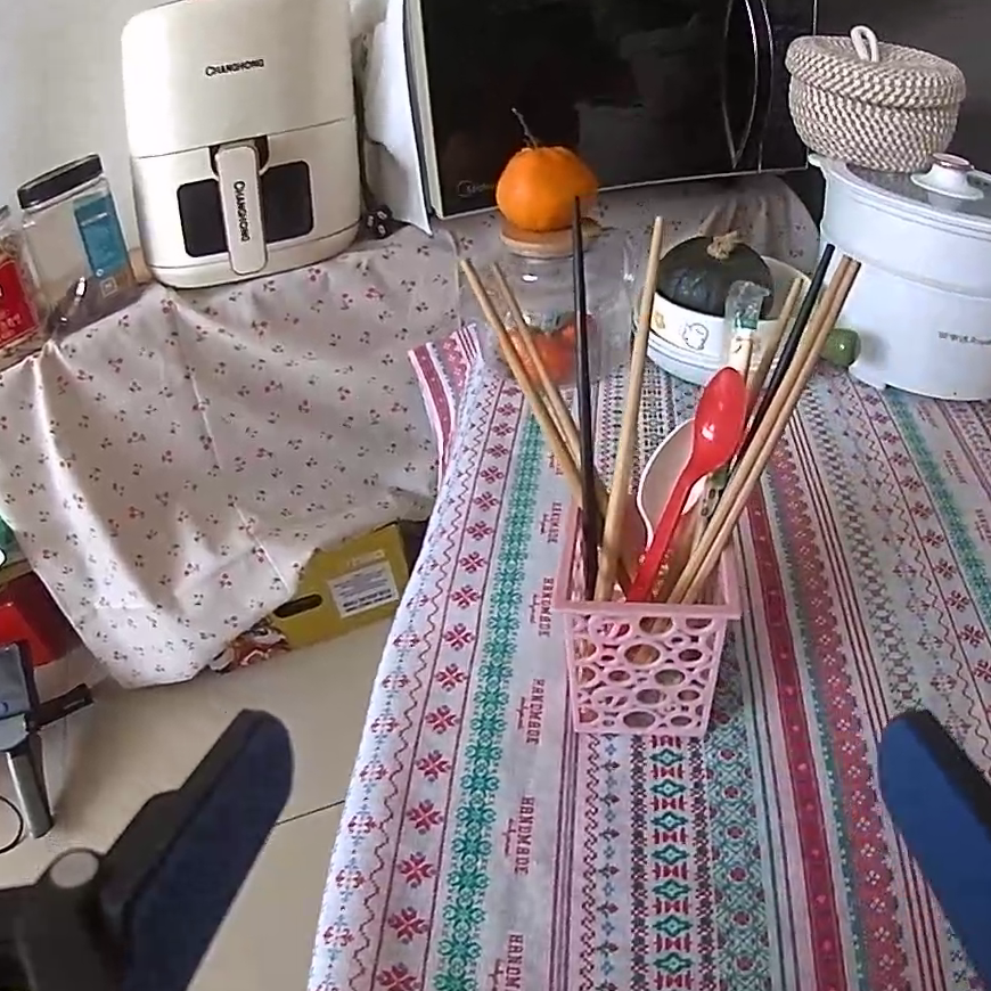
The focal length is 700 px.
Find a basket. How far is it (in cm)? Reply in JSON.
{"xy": [650, 671], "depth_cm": 30.9}
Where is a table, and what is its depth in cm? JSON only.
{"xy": [956, 625], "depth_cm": 38.5}
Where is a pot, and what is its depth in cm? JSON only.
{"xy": [939, 295], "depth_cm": 48.7}
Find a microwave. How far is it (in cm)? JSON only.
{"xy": [603, 79], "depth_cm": 57.6}
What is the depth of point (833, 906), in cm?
26.5
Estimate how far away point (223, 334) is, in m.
0.59
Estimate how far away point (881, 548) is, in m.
0.44
